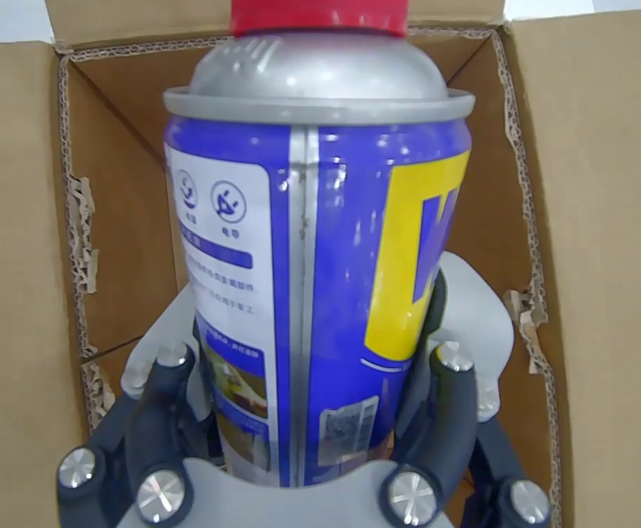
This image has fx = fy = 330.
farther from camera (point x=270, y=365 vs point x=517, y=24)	Point x=517, y=24
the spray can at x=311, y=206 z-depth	5.8 centimetres
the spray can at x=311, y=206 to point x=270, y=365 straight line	3.9 centimetres
